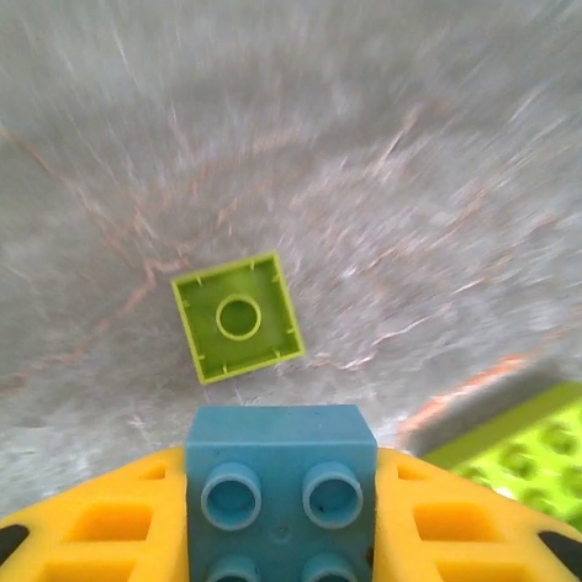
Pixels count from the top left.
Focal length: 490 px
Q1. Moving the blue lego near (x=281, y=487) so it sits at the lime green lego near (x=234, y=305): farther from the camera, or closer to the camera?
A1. Farther.

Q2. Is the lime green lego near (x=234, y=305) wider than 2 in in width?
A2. No.

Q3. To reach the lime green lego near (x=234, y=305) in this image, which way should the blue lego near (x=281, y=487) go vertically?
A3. Up.

